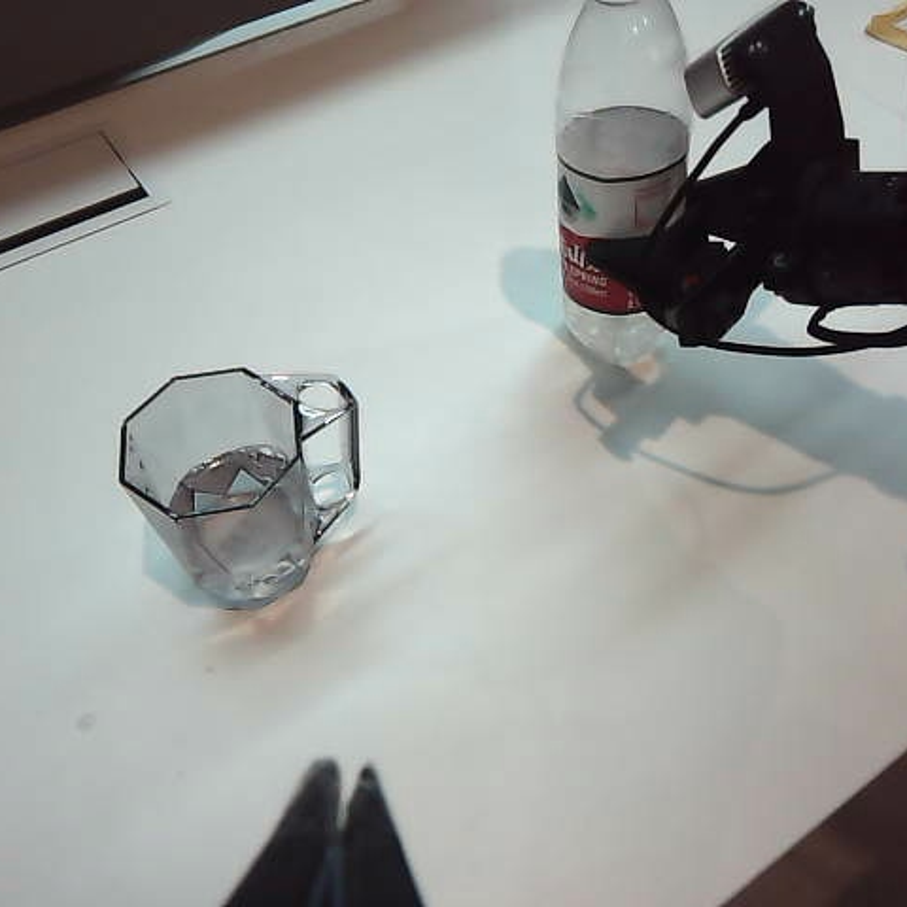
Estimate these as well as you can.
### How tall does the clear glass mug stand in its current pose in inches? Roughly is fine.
4 inches

